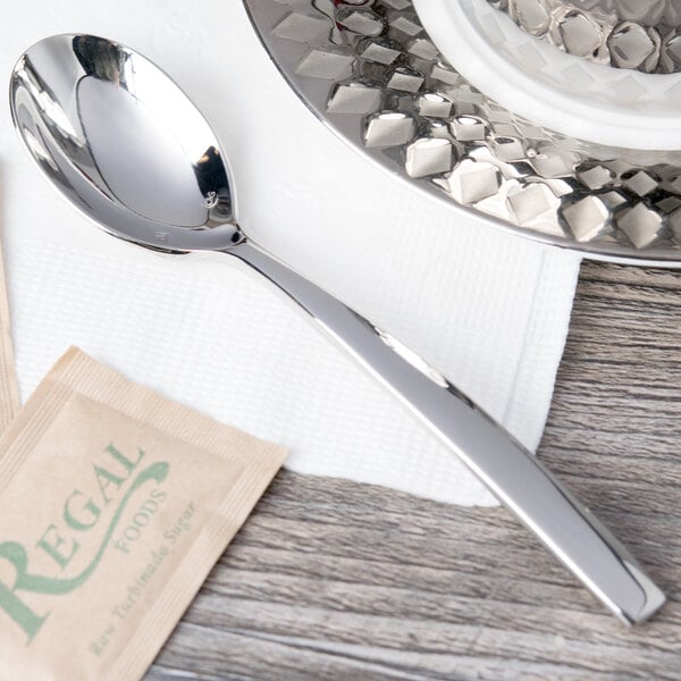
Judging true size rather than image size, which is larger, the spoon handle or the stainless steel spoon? The stainless steel spoon.
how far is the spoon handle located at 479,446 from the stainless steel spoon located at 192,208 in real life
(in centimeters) My estimate is 7.7 centimetres.
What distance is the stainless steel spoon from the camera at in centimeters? That's 29.7 centimetres.
